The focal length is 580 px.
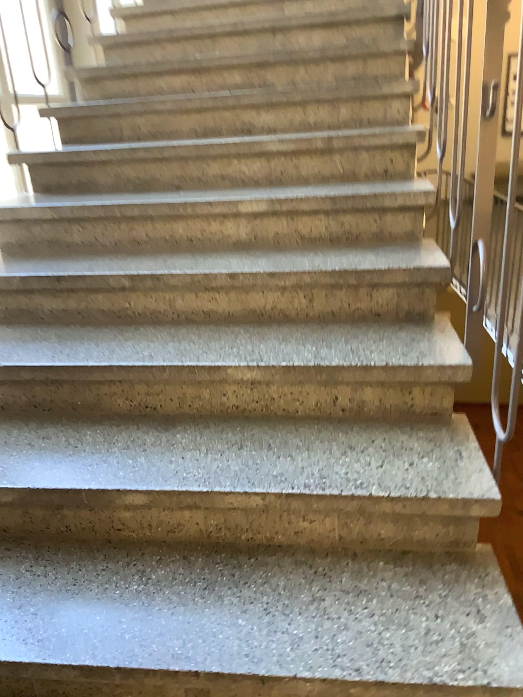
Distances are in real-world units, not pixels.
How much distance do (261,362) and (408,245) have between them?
0.66m

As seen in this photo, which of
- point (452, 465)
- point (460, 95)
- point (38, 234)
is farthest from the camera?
point (38, 234)

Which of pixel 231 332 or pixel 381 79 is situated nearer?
pixel 231 332

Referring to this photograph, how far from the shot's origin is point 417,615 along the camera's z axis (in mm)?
1110

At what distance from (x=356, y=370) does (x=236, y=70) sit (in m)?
1.76

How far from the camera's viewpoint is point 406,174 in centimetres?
210

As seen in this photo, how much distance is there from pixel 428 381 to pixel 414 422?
11 cm

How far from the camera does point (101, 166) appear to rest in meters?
2.27

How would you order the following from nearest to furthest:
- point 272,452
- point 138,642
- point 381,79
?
point 138,642, point 272,452, point 381,79

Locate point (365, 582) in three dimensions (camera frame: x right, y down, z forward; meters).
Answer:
(0.22, 0.50, 1.20)

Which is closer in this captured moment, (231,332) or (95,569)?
(95,569)

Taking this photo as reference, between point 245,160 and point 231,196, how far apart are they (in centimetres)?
23

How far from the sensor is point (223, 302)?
5.76 feet

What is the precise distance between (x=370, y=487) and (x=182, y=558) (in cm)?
46

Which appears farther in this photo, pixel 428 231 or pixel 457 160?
pixel 428 231

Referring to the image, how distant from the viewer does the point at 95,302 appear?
1.83 meters

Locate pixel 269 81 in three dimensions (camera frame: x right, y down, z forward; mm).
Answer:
(41, -1126, 2518)

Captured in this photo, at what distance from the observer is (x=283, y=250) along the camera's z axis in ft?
6.16

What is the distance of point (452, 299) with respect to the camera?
1564 mm

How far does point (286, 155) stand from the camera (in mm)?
2217

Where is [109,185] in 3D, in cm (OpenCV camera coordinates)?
(-59, -61, 227)

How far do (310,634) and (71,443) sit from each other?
751 millimetres

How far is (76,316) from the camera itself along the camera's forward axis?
6.16 feet
